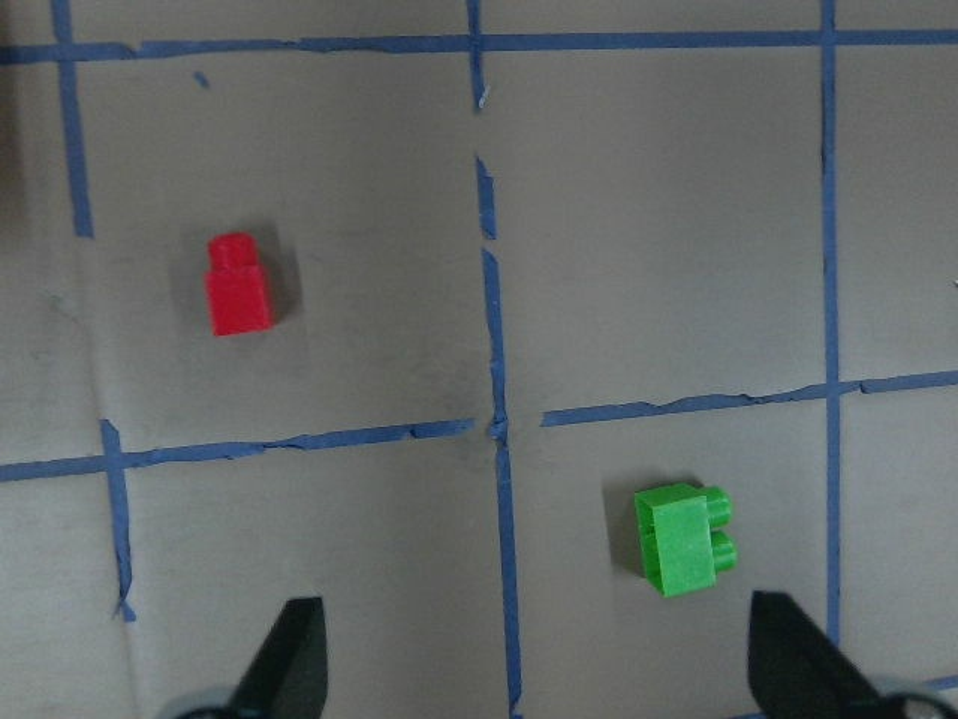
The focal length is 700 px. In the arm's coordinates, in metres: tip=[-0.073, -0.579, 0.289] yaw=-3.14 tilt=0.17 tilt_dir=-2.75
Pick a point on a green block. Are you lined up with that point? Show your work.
Green block: at (680, 516)
Spot straight below the gripper: (433, 435)
Gap right in the picture ≈ 0.155 m
Gap up in the picture ≈ -0.055 m
Picture right, in the arm's axes = (cos(yaw), sin(yaw)) = (cos(-3.14), sin(-3.14)) = (-1.000, -0.002)
Picture up, in the arm's axes = (-sin(yaw), cos(yaw)) = (0.002, -1.000)
Move = gap right * picture right + gap up * picture up = 0.155 * (-1.000, -0.002) + (-0.055) * (0.002, -1.000) = (-0.155, 0.055) m
Target = tip + move = (-0.073, -0.579) + (-0.155, 0.055) = (-0.228, -0.524) m
Distance to move = sqrt((-0.155)^2 + 0.055^2) = 0.164 m
Lined up (within 0.02 m)? 0.164 >= 0.02, so no
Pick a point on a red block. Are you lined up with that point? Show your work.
Red block: at (237, 291)
Spot straight below the gripper: (433, 435)
Gap right in the picture ≈ -0.112 m
Gap up in the picture ≈ 0.091 m
Picture right, in the arm's axes = (cos(yaw), sin(yaw)) = (cos(-3.14), sin(-3.14)) = (-1.000, -0.002)
Picture up, in the arm's axes = (-sin(yaw), cos(yaw)) = (0.002, -1.000)
Move = gap right * picture right + gap up * picture up = -0.112 * (-1.000, -0.002) + 0.091 * (0.002, -1.000) = (0.112, -0.091) m
Target = tip + move = (-0.073, -0.579) + (0.112, -0.091) = (0.039, -0.670) m
Distance to move = sqrt(0.112^2 + (-0.091)^2) = 0.144 m
Lined up (within 0.02 m)? 0.144 >= 0.02, so no
